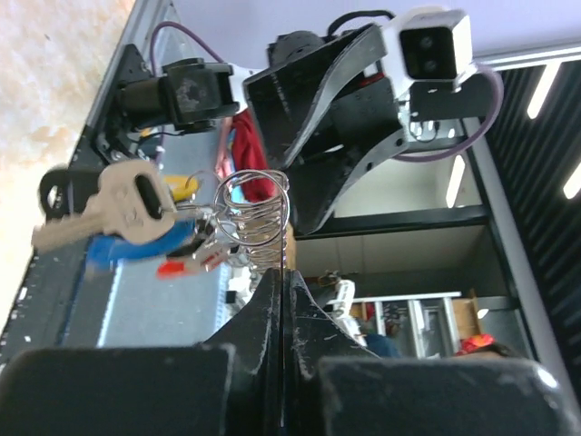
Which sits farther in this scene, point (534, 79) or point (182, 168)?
point (534, 79)

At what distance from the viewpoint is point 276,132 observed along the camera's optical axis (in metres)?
0.244

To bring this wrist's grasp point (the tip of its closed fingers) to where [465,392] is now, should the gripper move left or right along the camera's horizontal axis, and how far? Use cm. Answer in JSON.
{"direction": "right", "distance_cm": 1.8}

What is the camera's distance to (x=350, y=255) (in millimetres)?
4385

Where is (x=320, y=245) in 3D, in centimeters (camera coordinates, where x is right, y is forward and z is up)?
(33.8, 441.0, -30.9)

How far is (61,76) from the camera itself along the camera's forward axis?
0.413m

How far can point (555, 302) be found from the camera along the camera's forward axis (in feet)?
11.455

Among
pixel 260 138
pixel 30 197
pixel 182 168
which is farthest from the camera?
pixel 182 168

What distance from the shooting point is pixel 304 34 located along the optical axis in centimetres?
37.0

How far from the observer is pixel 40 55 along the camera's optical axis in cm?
38.5

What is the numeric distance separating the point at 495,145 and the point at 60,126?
15.101 feet

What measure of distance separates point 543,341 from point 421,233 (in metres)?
1.440

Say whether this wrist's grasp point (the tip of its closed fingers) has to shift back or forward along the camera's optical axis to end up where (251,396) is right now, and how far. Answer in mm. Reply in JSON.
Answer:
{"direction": "back", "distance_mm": 101}

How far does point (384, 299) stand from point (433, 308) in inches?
17.99

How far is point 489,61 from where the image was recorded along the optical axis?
32.32 inches

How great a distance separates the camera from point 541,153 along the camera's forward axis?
3464mm

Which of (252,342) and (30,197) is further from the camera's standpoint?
(30,197)

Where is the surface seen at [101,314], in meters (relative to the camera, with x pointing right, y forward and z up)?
(-0.214, 0.435, -0.109)

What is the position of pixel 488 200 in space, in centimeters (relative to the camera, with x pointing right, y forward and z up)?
(205.4, 409.2, 18.4)

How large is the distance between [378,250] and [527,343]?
1.615 m

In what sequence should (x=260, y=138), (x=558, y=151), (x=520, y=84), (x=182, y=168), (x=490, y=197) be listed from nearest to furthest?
(x=260, y=138) → (x=182, y=168) → (x=558, y=151) → (x=520, y=84) → (x=490, y=197)

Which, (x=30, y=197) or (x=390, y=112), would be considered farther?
(x=30, y=197)

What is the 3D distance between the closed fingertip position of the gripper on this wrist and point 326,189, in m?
0.145

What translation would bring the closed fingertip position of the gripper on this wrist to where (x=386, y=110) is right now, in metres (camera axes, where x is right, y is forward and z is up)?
(0.077, 0.152, 0.102)

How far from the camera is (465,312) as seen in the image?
3660 millimetres

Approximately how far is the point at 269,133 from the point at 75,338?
0.308m

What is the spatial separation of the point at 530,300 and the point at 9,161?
13.898 ft
